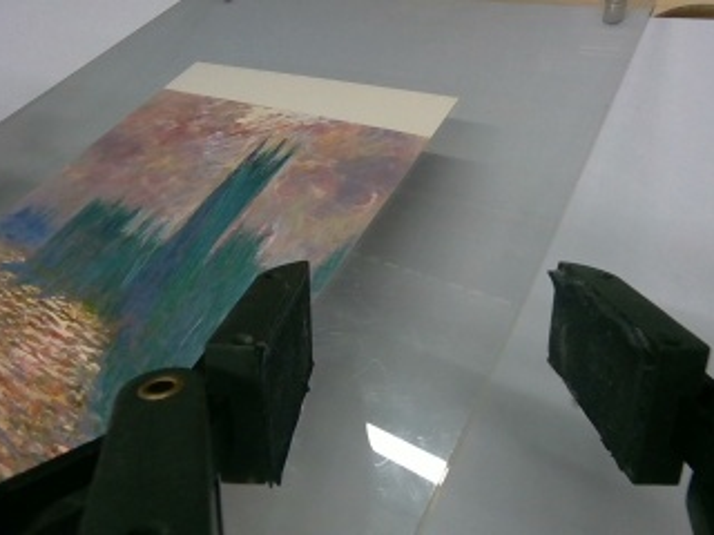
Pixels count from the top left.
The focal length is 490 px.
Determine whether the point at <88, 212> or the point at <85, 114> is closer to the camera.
the point at <88, 212>
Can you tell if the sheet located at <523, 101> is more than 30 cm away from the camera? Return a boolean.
false
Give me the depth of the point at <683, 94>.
16.3 cm
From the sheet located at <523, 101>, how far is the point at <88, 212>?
16.3 cm
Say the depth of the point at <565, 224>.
15.6 cm
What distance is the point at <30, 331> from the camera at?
13.9 cm
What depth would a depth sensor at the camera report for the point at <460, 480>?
13.0 cm
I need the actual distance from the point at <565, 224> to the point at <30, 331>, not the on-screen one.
16.2 cm
